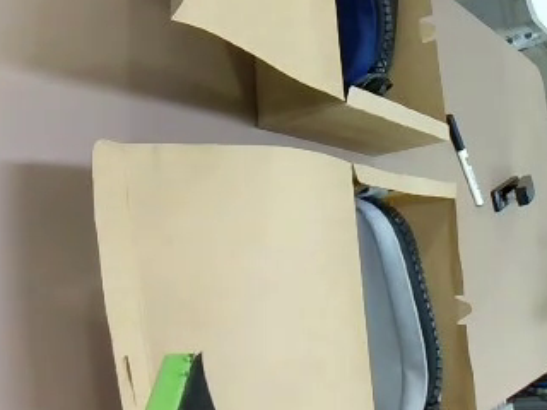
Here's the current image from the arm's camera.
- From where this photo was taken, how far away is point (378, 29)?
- 19.4 in.
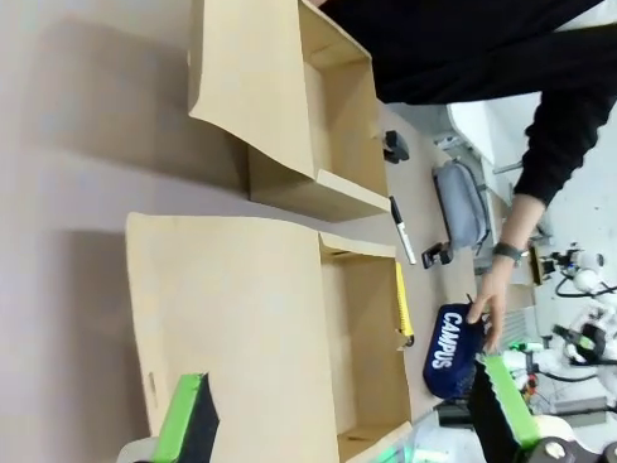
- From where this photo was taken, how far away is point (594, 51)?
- 24.1 in.
